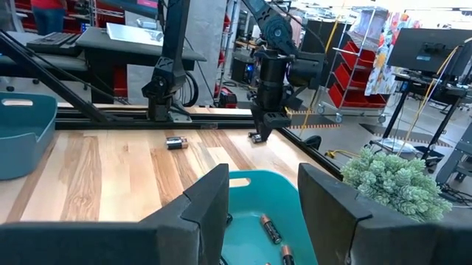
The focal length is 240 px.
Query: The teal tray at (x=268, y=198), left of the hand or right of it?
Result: right
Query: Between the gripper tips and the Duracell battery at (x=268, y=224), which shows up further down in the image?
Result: the Duracell battery at (x=268, y=224)
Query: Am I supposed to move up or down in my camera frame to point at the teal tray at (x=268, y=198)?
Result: down
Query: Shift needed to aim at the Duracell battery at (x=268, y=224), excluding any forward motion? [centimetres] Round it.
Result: right by 3 cm, down by 20 cm
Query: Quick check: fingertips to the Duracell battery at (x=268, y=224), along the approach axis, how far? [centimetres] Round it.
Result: about 20 cm
